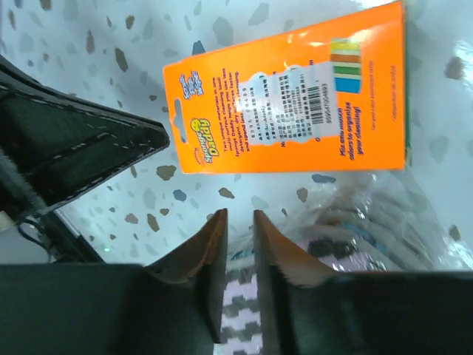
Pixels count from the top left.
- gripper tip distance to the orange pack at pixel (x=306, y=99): 0.067m
